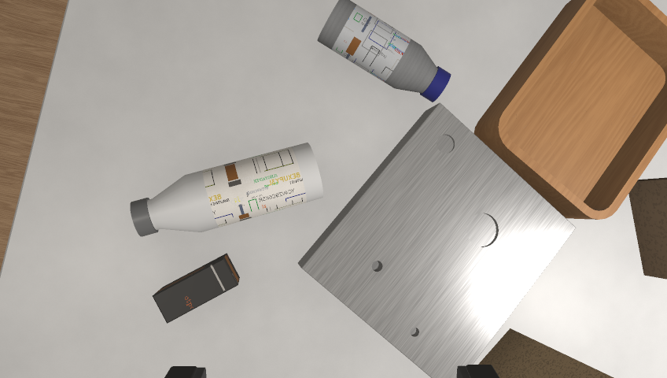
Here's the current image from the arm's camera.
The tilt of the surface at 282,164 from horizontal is 25°.
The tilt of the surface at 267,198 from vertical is 59°.
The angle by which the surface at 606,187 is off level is 90°.
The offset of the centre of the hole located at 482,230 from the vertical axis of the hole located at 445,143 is 8.3 centimeters.
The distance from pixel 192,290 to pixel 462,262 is 23.0 centimeters.
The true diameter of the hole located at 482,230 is 3.0 centimeters.
